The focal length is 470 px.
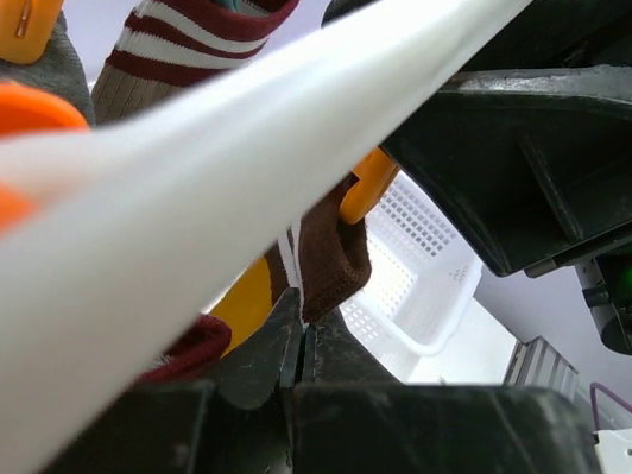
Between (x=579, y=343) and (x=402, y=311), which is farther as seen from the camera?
(x=579, y=343)

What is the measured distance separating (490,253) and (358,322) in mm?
425

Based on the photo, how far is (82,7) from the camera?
0.552 m

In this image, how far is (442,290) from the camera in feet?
2.084

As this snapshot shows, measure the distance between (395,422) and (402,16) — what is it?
60 mm

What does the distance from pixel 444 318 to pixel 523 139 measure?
48.4 cm

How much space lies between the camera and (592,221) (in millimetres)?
118

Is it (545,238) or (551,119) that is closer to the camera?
(551,119)

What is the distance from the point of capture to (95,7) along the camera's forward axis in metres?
0.566

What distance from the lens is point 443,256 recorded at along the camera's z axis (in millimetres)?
696

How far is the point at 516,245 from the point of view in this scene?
130mm

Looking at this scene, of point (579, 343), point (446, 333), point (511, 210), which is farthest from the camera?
point (579, 343)

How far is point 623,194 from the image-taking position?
0.370ft

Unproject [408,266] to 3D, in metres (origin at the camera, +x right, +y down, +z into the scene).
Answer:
(0.144, 0.047, 0.722)

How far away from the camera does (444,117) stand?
0.291 feet

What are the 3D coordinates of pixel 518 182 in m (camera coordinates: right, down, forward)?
(0.049, -0.013, 0.110)

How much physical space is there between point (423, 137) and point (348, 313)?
46.8cm

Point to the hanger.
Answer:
(301, 109)
